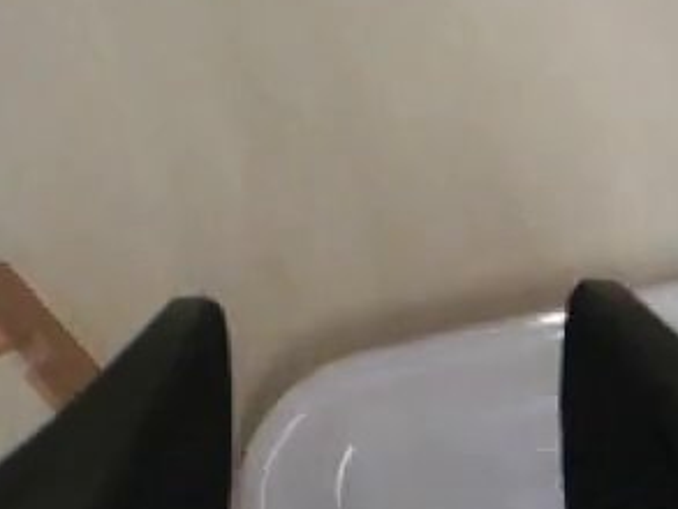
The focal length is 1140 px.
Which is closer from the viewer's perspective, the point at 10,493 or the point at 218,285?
the point at 10,493

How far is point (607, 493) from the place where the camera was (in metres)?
0.104

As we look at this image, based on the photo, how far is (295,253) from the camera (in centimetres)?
24.5

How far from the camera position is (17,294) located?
0.825ft

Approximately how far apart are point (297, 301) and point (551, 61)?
0.074 meters

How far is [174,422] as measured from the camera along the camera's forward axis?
3.75 inches

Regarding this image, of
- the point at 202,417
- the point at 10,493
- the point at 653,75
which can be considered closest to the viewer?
the point at 10,493

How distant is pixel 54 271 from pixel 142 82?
4.5 centimetres

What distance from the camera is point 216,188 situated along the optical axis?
245mm

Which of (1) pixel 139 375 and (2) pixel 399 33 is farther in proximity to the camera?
(2) pixel 399 33

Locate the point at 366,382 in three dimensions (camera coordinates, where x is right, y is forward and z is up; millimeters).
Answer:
(6, 242, -26)

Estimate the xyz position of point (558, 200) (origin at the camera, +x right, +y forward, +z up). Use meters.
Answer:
(0.046, 0.237, 0.011)

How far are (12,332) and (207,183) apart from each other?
0.173 feet

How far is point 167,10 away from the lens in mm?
243

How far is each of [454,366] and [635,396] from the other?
14.7cm

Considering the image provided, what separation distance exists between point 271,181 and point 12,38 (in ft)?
0.215

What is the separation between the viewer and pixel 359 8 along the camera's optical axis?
0.239 m

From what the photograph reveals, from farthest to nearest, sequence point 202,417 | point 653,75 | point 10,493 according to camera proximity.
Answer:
1. point 653,75
2. point 202,417
3. point 10,493

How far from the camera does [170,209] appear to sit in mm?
247

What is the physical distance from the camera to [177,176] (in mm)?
246

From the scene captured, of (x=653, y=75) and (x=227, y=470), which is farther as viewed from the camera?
(x=653, y=75)

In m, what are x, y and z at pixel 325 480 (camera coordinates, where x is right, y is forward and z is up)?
(-0.003, 0.245, -0.046)

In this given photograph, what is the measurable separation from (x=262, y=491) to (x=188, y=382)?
0.149 metres
